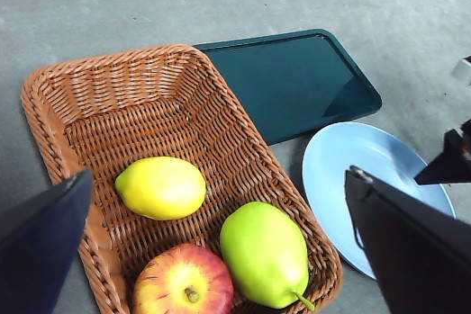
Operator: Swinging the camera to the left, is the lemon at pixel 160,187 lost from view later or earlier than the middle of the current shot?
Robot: later
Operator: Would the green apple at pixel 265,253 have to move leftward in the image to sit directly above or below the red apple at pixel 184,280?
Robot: yes
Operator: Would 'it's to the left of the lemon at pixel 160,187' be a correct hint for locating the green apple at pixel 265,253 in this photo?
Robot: no
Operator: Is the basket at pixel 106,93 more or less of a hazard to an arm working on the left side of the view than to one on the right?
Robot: more
